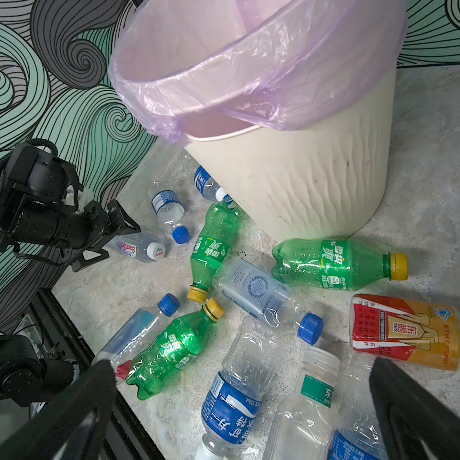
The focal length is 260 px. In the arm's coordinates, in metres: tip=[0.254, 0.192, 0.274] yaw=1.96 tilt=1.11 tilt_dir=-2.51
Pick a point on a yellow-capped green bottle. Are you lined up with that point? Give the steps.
Yellow-capped green bottle: at (329, 264)
Going straight down, the gripper lands at: (338, 398)
Error right in the picture ≈ 0.024 m (measured parallel to the ground, though from here the point appears left of the landing spot)
Error up in the picture ≈ 0.126 m
Picture right, in the arm's axes = (cos(yaw), sin(yaw)) = (cos(1.96), sin(1.96)) = (-0.379, 0.925)
Picture up, in the arm's axes = (-sin(yaw), cos(yaw)) = (-0.925, -0.379)
Move = error right · picture right + error up · picture up = 0.024 · (-0.379, 0.925) + 0.126 · (-0.925, -0.379) = (-0.126, -0.026) m
Target = tip + move = (0.254, 0.192) + (-0.126, -0.026) = (0.128, 0.166) m
Length of the move = √((-0.126)² + (-0.026)²) = 0.129 m
Lined up (within 0.02 m)? 0.129 ≥ 0.02, so no
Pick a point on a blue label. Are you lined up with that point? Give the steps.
Blue label: at (229, 408)
Going straight down, the gripper lands at: (338, 398)
Error right in the picture ≈ -0.111 m
Error up in the picture ≈ -0.008 m
Picture right, in the arm's axes = (cos(yaw), sin(yaw)) = (cos(1.96), sin(1.96)) = (-0.379, 0.925)
Picture up, in the arm's axes = (-sin(yaw), cos(yaw)) = (-0.925, -0.379)
Move = error right · picture right + error up · picture up = -0.111 · (-0.379, 0.925) + (-0.008) · (-0.925, -0.379) = (0.049, -0.100) m
Target = tip + move = (0.254, 0.192) + (0.049, -0.100) = (0.303, 0.092) m
Length of the move = √(0.049² + (-0.100)²) = 0.111 m
Lined up (within 0.02 m)? 0.111 ≥ 0.02, so no
